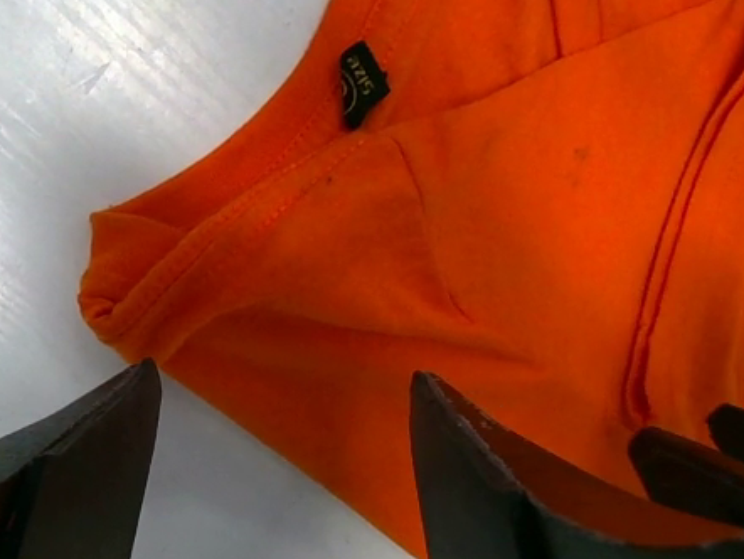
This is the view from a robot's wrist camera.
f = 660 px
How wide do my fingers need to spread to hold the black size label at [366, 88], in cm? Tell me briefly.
Probably around 1.2 centimeters.
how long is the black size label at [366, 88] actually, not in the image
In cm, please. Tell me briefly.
I'd guess 1.9 centimeters.
